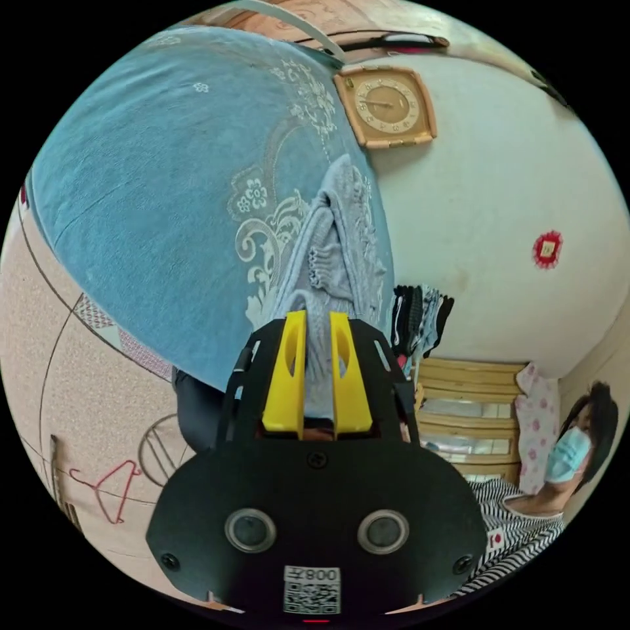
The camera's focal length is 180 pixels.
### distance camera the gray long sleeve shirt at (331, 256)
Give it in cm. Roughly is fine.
41 cm, roughly.

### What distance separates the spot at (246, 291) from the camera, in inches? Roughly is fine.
Close to 9 in.

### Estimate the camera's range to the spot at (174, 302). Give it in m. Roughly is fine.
I'd estimate 0.15 m.

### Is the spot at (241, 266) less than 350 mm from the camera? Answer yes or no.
yes

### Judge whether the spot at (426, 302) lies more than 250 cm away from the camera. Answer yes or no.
no

